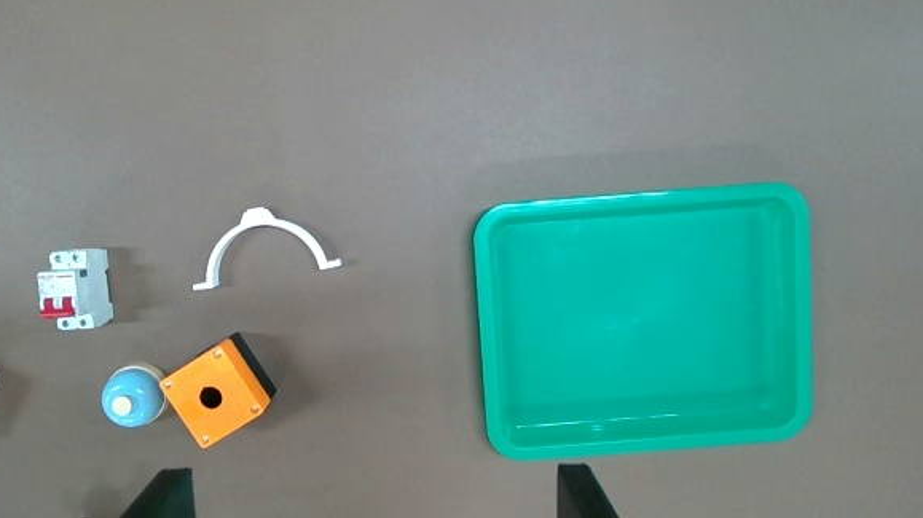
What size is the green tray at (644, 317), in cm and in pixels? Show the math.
Actual size ≈ 33.0 cm
Opposite edges: (481, 334), (810, 309)
Size in the image = sqrt((810 - 481)^2 + (334 - 309)^2) = 330 px
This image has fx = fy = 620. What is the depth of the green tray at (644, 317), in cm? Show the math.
Distance = focal length * actual size / size in the image = 620 * 33.0 / 330 = 62.0 cm
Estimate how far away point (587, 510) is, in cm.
12.4
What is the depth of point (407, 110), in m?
0.62
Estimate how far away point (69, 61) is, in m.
0.62
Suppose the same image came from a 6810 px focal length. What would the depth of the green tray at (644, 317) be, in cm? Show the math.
Distance = focal length * actual size / size in the image = 6810 * 33.0 / 330 = 681.0 cm
